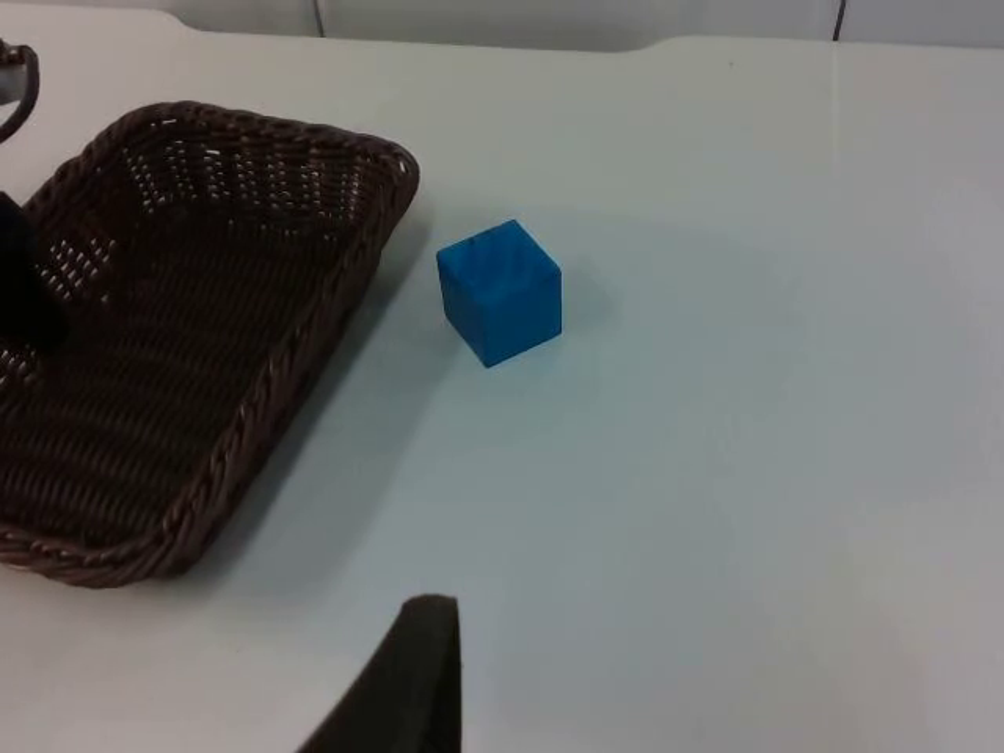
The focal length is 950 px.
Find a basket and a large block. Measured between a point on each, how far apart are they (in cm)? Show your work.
Basket: at (174, 330), depth ≈ 52.4 cm
Large block: at (499, 292), depth ≈ 47.9 cm
Difference in the image plane ≈ 17.8 cm
Depth difference = 52.4 − 47.9 = 4.5 cm
Distance = √(difference in the image plane² + depth difference²) = √(17.8² + 4.5²) = 18.4 cm
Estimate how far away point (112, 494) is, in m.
0.45
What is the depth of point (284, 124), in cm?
54.8
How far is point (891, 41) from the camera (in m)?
0.69
